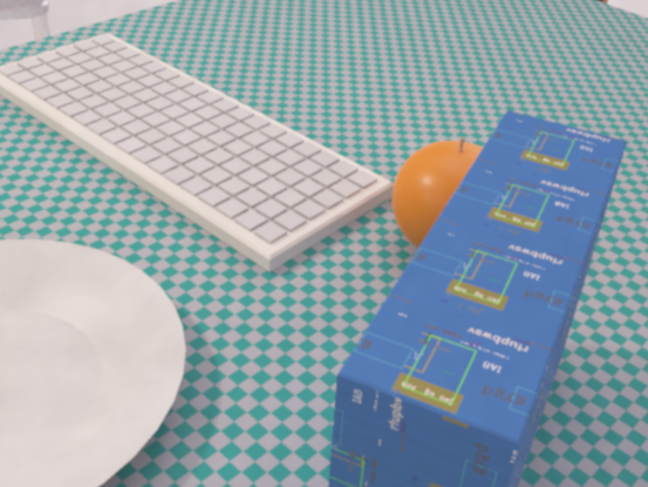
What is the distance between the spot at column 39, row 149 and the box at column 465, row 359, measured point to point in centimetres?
48
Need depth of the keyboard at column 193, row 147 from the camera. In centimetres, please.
63
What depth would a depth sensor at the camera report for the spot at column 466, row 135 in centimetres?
70
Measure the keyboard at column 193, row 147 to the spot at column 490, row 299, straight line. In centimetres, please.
38
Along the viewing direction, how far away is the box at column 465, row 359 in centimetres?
28
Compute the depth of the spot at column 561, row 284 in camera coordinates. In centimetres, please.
31
